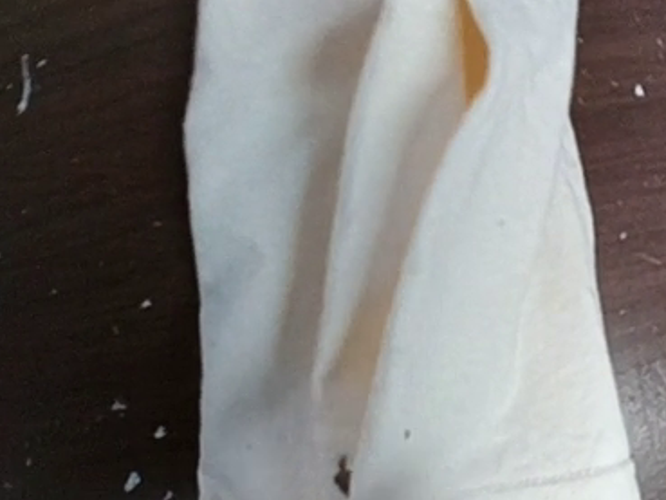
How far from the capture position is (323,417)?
0.438 ft

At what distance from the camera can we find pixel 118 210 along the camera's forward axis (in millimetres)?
146

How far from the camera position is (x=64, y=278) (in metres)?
0.14

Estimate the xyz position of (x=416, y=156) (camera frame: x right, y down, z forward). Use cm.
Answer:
(1.8, -2.1, 13.4)

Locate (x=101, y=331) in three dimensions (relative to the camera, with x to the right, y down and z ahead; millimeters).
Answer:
(-58, 19, 144)

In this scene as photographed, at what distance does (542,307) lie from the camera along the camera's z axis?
140 millimetres

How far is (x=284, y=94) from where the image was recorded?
14.8 cm

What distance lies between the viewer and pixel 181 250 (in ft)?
0.48

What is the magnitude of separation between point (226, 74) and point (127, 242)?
0.156ft

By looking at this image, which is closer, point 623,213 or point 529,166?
point 529,166

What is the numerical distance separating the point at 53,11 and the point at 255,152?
72mm

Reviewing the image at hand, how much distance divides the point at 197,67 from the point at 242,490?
0.10m

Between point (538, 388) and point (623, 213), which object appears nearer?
point (538, 388)

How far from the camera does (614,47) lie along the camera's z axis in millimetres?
163

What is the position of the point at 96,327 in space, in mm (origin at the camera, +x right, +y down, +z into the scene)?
(-59, 18, 144)

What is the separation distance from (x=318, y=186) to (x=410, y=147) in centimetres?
2.4

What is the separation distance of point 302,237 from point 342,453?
2.00 inches

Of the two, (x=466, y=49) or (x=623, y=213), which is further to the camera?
(x=623, y=213)

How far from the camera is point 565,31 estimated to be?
142 millimetres

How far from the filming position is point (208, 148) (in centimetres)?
14.5
